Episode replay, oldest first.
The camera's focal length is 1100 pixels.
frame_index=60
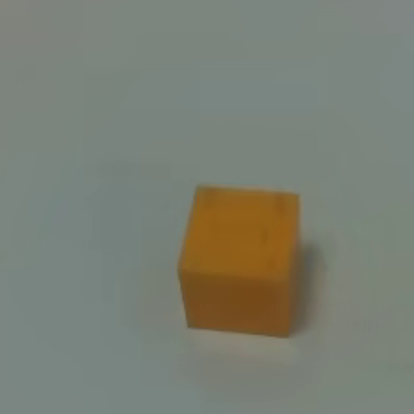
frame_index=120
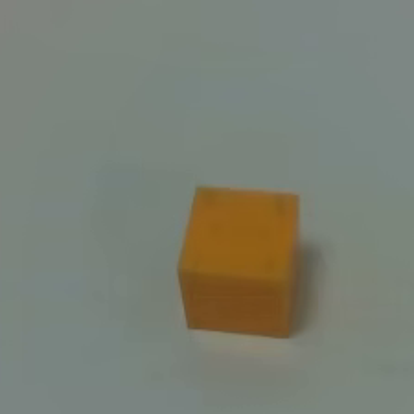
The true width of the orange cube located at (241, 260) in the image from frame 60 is 4 cm.
